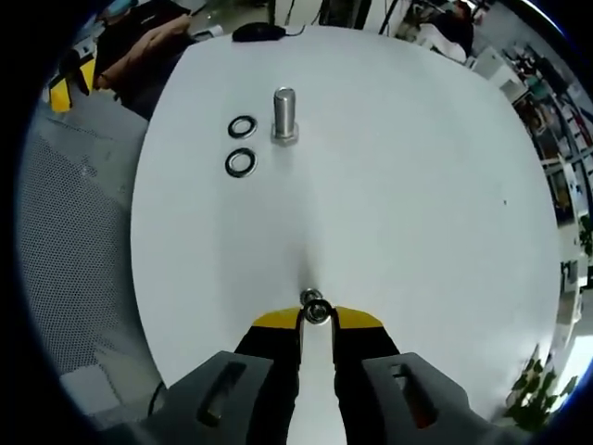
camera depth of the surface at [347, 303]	17.7 cm
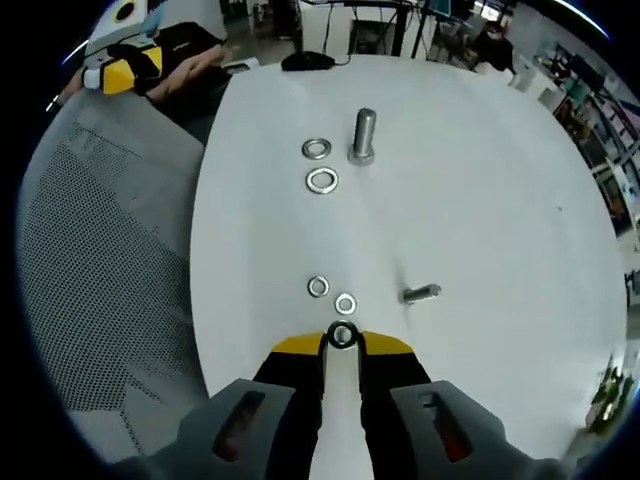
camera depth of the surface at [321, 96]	29.4 cm
